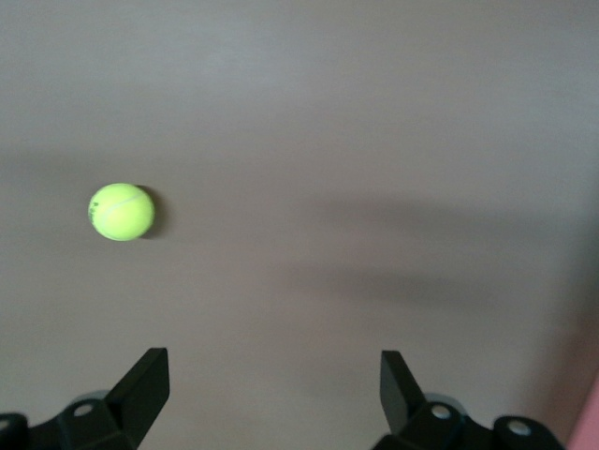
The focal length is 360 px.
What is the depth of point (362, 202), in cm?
43.3
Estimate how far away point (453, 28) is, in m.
0.377
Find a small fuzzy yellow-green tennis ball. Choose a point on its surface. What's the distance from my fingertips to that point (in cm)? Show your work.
Where the fingertips would meet: pixel (278, 358), depth ~ 16.4 cm
Small fuzzy yellow-green tennis ball: pixel (122, 210), depth ~ 39.3 cm
Forward = object depth - fingertip depth = 39.3 - 16.4 = 22.9 cm
Right of the fingertips ~ -18.5 cm
Down from the fingertips ~ -7.7 cm
Straight-line distance = sqrt(forward**2 + right**2 + down**2) = sqrt(22.9**2 + (-18.5)**2 + (-7.7)**2) = 30.4 cm
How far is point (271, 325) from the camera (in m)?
0.485
